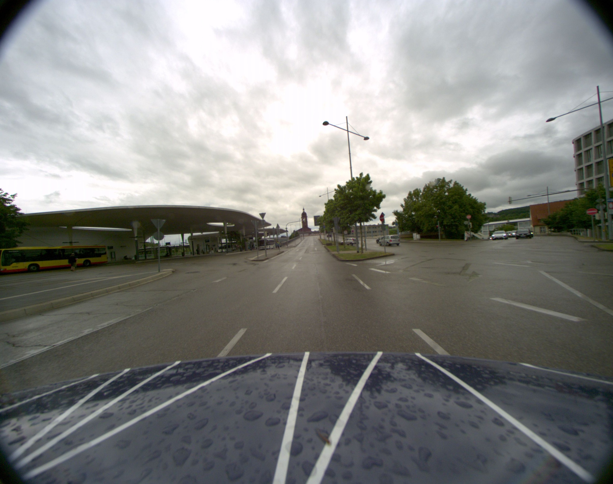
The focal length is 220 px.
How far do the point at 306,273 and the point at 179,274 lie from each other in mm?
8174

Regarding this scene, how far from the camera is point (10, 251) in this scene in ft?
77.1

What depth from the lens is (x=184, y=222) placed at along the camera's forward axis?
135ft

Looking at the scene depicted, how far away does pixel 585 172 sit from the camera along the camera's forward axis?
51907mm

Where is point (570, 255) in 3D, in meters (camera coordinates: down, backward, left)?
(0.63, -12.25, -14.93)

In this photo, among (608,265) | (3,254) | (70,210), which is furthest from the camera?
(70,210)

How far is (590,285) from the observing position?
6.19m

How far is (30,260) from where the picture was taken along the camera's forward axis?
1010 inches

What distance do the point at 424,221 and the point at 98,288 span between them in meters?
46.5

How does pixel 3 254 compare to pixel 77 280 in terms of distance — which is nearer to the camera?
pixel 77 280

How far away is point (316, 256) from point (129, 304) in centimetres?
1605

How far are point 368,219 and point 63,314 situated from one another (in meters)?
17.7

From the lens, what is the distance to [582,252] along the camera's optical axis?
13119mm

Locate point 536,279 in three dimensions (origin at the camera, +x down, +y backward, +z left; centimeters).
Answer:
(118, -722, -765)

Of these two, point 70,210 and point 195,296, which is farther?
point 70,210

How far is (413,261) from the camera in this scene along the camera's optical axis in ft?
44.2

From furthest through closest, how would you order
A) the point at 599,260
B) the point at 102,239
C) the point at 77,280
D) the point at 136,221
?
the point at 102,239, the point at 136,221, the point at 77,280, the point at 599,260

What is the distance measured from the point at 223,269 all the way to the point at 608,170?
24.7 metres

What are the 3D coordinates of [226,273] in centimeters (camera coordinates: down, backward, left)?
(174, -1314, 496)

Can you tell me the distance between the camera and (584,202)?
2844 cm

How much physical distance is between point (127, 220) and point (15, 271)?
12.8m

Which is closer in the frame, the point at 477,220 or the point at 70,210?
the point at 70,210

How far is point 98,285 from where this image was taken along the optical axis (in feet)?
31.9
